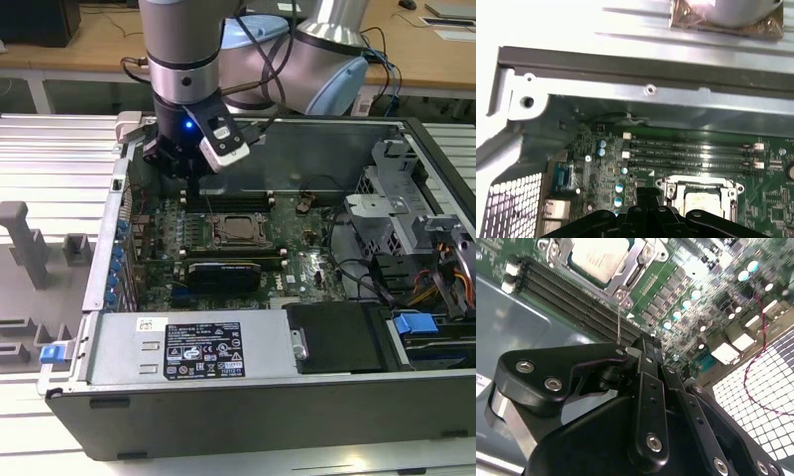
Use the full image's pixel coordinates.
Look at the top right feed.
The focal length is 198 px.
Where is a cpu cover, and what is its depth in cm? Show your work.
Position in the image: (699, 180)
Edges: (663, 192), (737, 200)
Size in the image = √((737 - 663)² + (200 - 192)²) = 74 px
True size ≈ 8.4 cm
Distance = focal length × true size / size in the image = 198 × 8.4 / 74 = 22.5 cm
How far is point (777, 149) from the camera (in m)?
0.23
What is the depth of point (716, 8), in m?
0.25
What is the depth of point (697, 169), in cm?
22.5
